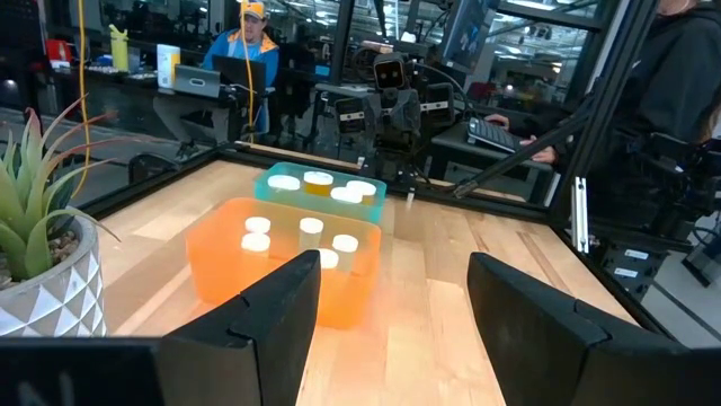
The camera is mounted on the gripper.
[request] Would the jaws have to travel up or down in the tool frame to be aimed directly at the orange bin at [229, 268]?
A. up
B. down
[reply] B. down
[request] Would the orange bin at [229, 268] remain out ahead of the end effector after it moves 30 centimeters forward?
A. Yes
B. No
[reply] B. No
